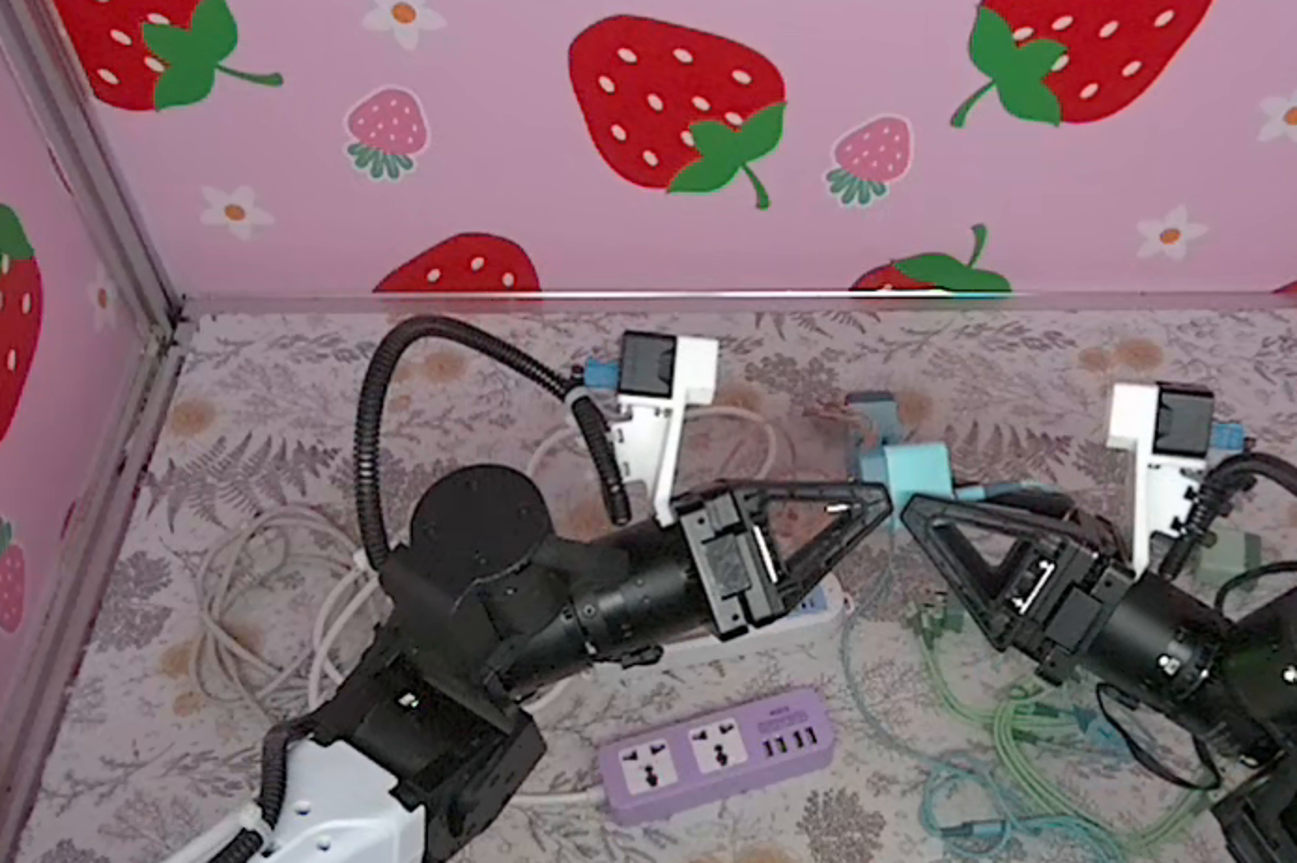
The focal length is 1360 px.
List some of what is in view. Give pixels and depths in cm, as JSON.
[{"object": "purple power strip", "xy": [694, 764], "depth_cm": 92.6}]
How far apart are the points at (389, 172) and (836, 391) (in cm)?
42.8
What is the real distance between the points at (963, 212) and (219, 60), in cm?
62.8
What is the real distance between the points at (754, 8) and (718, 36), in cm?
3.9
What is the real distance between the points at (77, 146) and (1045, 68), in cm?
78.4
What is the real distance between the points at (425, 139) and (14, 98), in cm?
31.1
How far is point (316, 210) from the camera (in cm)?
119.8
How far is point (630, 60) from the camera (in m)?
1.097
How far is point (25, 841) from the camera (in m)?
0.930
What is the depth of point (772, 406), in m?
1.167
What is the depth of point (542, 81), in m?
1.108
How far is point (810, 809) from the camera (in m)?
0.934
